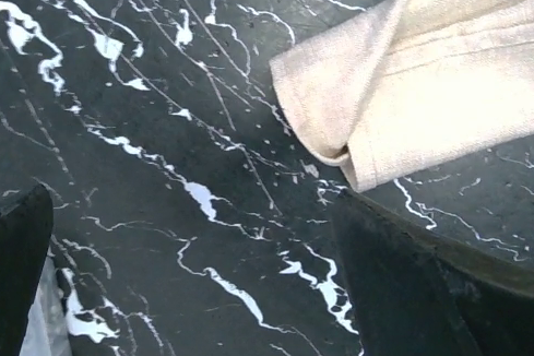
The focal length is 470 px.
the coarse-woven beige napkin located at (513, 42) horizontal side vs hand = right
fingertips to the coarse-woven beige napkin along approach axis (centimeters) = 9.5
